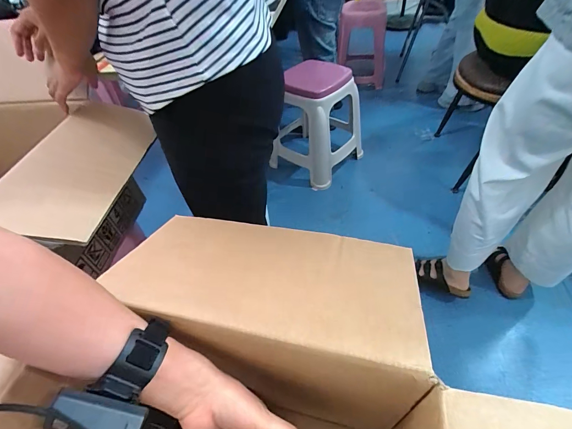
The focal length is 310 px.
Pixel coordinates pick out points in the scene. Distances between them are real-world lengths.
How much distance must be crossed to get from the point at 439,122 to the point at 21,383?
189.1 cm

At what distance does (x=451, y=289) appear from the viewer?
39.44 inches

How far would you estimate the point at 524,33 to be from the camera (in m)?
0.92

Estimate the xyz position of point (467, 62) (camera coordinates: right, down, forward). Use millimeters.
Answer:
(733, -613, 1241)

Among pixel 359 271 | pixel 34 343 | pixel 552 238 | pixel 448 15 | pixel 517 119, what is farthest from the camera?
pixel 448 15

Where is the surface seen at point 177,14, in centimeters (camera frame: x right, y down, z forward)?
(-13.2, -24.3, 37.4)

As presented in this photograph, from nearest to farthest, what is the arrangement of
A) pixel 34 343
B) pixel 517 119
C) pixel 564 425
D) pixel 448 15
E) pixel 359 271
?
1. pixel 564 425
2. pixel 34 343
3. pixel 359 271
4. pixel 517 119
5. pixel 448 15

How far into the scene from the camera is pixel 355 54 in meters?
2.02

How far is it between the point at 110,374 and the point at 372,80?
6.938 ft

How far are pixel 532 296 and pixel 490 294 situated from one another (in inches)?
4.76

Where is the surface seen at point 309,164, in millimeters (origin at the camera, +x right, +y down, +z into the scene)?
(115, -245, 1518)

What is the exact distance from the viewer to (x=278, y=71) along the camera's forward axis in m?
0.46

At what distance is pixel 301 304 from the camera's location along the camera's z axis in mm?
300

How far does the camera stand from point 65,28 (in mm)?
432

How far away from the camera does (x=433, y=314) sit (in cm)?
104.0

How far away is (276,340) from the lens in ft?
0.90

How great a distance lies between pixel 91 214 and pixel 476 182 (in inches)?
35.27

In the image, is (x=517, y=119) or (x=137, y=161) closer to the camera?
(x=137, y=161)

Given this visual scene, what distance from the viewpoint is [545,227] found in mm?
912

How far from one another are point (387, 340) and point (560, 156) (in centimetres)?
74.4

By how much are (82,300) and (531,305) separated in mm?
1255

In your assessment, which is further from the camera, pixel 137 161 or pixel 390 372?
pixel 137 161

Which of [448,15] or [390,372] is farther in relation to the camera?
[448,15]
